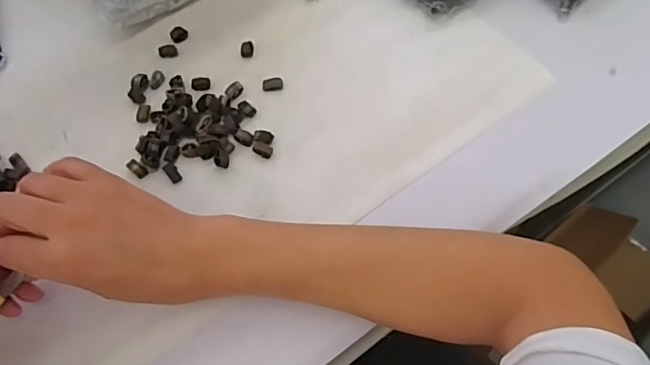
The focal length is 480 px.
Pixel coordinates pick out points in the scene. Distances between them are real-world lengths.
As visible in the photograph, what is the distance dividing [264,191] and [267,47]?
171 millimetres

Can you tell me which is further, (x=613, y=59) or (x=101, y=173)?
(x=613, y=59)

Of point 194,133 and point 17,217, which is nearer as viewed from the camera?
point 17,217

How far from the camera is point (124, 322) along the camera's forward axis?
0.373 meters

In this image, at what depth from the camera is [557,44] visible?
19.69 inches

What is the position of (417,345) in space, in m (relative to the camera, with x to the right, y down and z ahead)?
(0.115, 0.202, 0.574)

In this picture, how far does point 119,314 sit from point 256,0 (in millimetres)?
358

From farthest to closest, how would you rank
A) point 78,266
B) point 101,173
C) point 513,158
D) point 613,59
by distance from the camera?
1. point 613,59
2. point 513,158
3. point 101,173
4. point 78,266

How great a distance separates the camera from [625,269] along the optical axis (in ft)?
2.977

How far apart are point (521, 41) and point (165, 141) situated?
0.367 m

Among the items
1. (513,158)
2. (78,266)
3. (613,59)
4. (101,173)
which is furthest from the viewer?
(613,59)

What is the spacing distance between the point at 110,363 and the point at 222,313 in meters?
0.090

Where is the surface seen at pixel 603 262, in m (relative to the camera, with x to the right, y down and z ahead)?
(0.554, 0.159, 0.919)

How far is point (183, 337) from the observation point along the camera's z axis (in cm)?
36.8

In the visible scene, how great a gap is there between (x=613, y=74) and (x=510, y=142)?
0.144 m

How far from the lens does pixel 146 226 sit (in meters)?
0.331

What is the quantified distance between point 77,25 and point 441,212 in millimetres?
424

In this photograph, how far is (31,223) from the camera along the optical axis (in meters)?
0.321

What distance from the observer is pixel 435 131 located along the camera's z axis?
45.3 cm

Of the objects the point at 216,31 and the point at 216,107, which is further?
the point at 216,31

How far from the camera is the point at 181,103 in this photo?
1.548 feet

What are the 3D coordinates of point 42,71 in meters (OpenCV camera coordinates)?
(-0.283, -0.110, 0.509)

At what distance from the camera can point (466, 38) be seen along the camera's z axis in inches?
19.72
